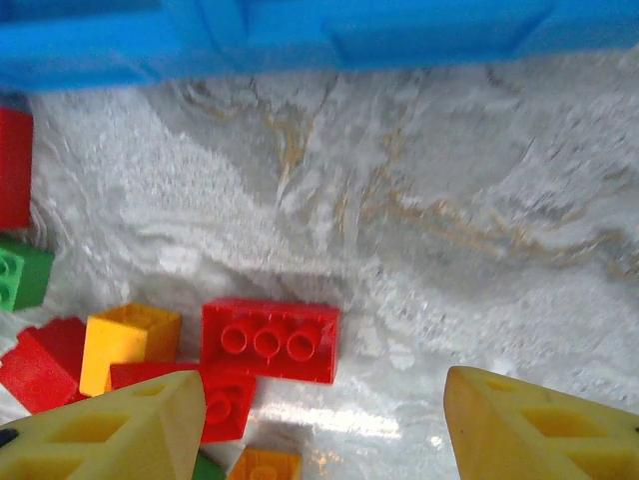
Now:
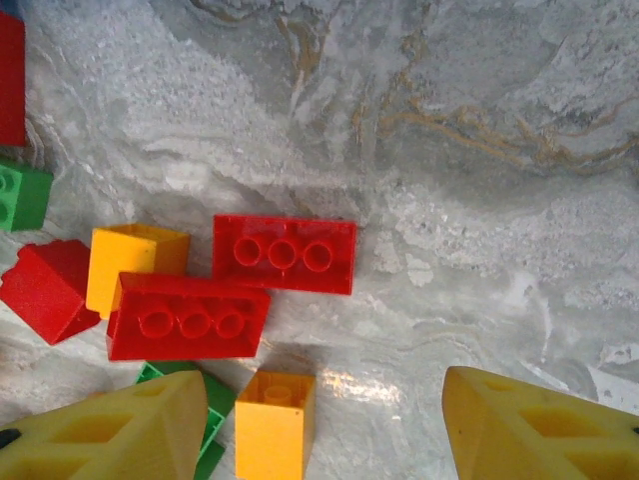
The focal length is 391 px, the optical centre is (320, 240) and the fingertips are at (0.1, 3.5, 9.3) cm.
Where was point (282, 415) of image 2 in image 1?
out of view
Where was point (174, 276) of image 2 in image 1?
[163, 363]
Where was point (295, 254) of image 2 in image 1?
[279, 343]
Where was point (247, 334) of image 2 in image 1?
[233, 418]
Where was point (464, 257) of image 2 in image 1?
[444, 343]
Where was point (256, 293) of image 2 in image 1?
[242, 379]
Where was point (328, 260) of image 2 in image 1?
[311, 350]
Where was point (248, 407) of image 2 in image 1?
out of view
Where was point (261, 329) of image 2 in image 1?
[247, 413]
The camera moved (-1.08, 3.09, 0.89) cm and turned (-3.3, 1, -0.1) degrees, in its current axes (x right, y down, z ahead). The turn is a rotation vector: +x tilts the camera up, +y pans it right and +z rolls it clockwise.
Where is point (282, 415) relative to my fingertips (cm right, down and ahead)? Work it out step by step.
Match in image 1: out of view, so can't triangulate
Depth by eye: about 17.1 cm
Right of the camera = (x - centre x) * depth / focal length = (282 - 320) * 17.1 / 391 = -1.7 cm
Down from the camera = (y - centre y) * depth / focal length = (415 - 240) * 17.1 / 391 = 7.7 cm
Offset = (right, down, depth) - fingertips = (-1.7, 7.7, 17.1) - (0.1, 3.5, 9.3) = (-1.8, 4.2, 7.8) cm
Would the fingertips close on that exact spot? no
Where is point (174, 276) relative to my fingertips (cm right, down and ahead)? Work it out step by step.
Match in image 1: (163, 363)
Lens distortion: small
Corrected for the turn = (163, 363) rotated by (3.3, -1, 0.1) degrees = (157, 339)
Shift in y = 339 - 276 = 63 px
Pixels from centre = 339 - 240 = 99 px
Depth = (focal length * move down - pixels from centre * move ahead) / shift = (391 * 3.09 - 99 * 0.89) / 63 = (1208.19 - 88.11) / 63 = 1120.08 / 63 = 17.8 cm
Right of the camera = (x - centre x) * depth / focal length = (174 - 320) * 17.8 / 391 = -6.6 cm
Down from the camera = (y - centre y) * depth / focal length = (276 - 240) * 17.8 / 391 = 1.6 cm
Offset = (right, down, depth) - fingertips = (-6.6, 1.6, 17.8) - (0.1, 3.5, 9.3) = (-6.7, -1.9, 8.5) cm
Would the fingertips close on that exact spot? no
